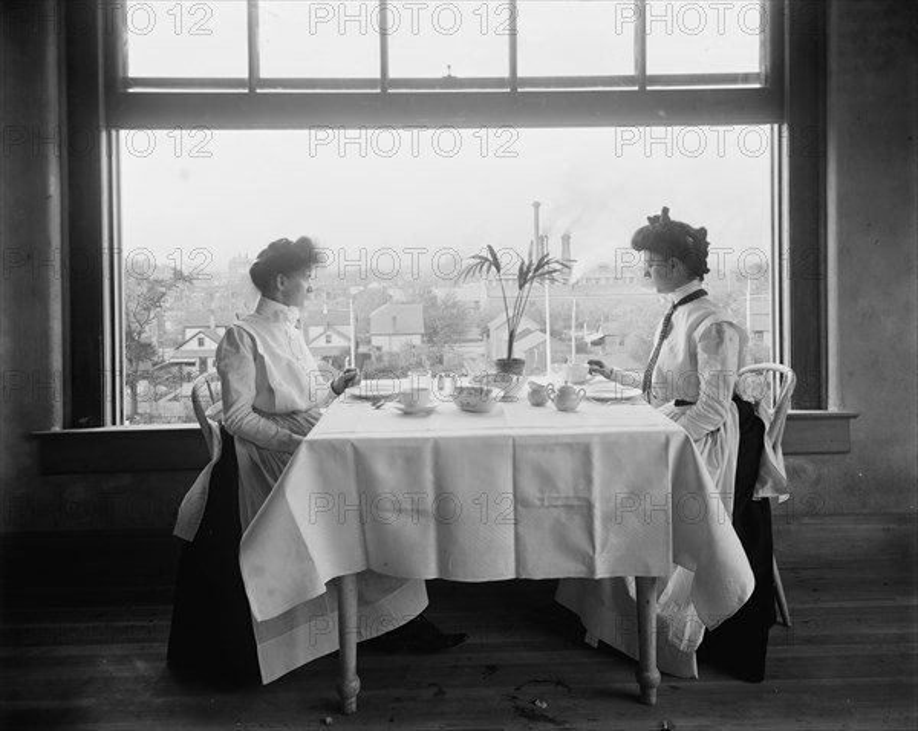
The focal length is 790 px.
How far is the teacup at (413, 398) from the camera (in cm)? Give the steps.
Edges: (398, 400), (431, 400)
Physical size ≈ 9.9 cm
Size in the image = 431 − 398 = 33 px
Depth = focal length × physical size / size in the image = 790 × 9.9 / 33 = 237.0 cm
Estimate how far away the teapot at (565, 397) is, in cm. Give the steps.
Edges: (549, 395), (584, 395)
Physical size ≈ 10.5 cm
Size in the image = 584 − 549 = 35 px
Depth = focal length × physical size / size in the image = 790 × 10.5 / 35 = 237.0 cm
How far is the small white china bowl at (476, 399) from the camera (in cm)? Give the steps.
Edges: (453, 397), (498, 401)
Physical size ≈ 13.7 cm
Size in the image = √((498 − 453)² + (401 − 397)²) = 45 px
Depth = focal length × physical size / size in the image = 790 × 13.7 / 45 = 240.5 cm
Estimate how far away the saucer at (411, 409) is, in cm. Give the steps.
Edges: (393, 406), (436, 408)
Physical size ≈ 12.9 cm
Size in the image = √((436 − 393)² + (408 − 406)²) = 43 px
Depth = focal length × physical size / size in the image = 790 × 12.9 / 43 = 237.0 cm
